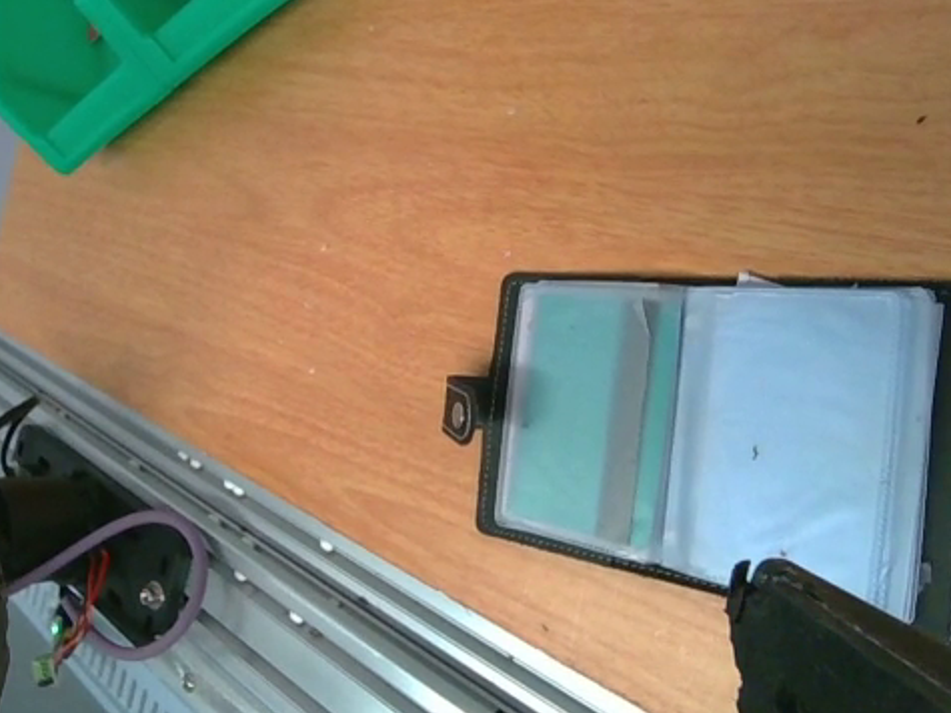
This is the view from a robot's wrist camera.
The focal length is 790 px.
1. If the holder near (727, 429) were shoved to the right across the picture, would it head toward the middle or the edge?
The edge
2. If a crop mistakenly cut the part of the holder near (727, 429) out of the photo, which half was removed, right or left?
Right
